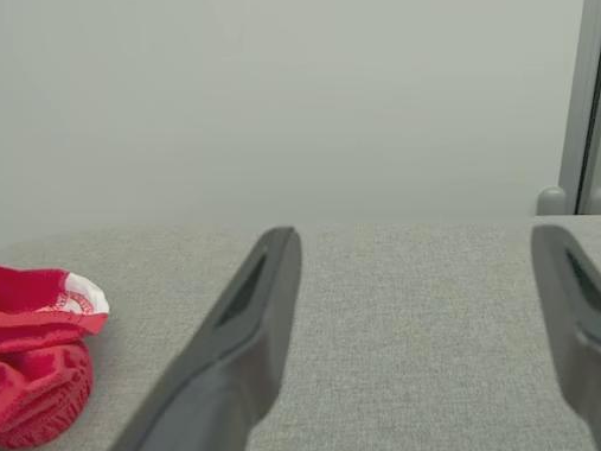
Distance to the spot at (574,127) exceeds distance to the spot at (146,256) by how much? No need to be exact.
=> 259 mm
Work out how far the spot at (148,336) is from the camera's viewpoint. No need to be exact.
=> 354 mm
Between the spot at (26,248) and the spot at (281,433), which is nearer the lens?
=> the spot at (281,433)
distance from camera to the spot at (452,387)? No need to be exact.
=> 281 mm
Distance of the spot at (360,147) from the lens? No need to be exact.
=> 765 mm
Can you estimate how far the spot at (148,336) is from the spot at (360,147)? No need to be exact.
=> 471 mm
